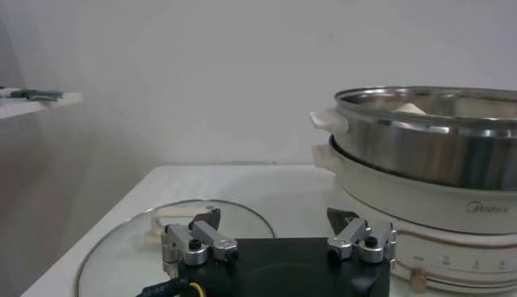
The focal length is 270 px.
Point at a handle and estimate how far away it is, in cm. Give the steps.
Pixel: (329, 121)
Endpoints: (311, 120), (346, 120)
Size in pixels = 346 - 311 = 35 px
Real size ≈ 4.8 cm
Depth = focal length * real size / size in pixels = 270 * 4.8 / 35 = 37.0 cm
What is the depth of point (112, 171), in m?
0.752
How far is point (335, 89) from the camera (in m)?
0.661
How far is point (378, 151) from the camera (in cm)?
30.9
